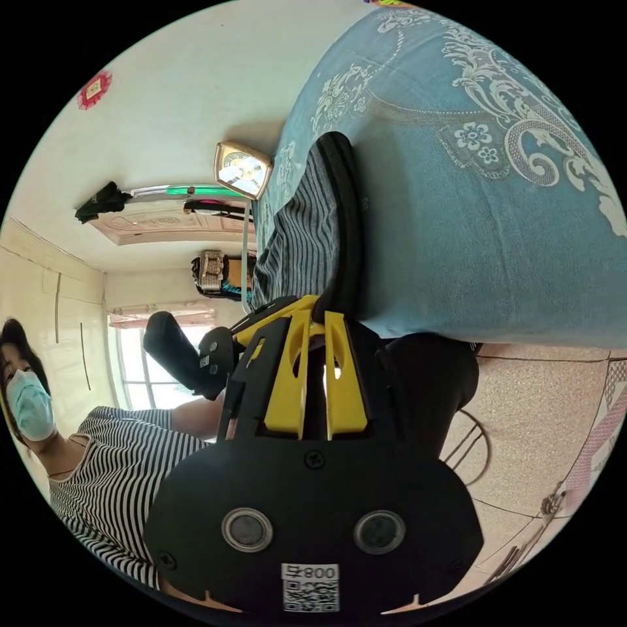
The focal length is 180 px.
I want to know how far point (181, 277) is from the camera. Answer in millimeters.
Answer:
2725 mm.
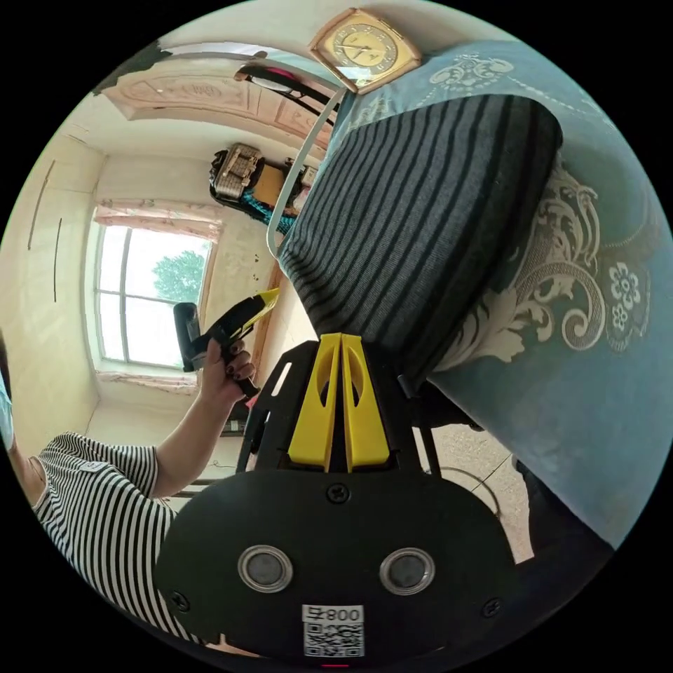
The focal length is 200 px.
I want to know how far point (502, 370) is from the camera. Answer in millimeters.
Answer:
149 mm.
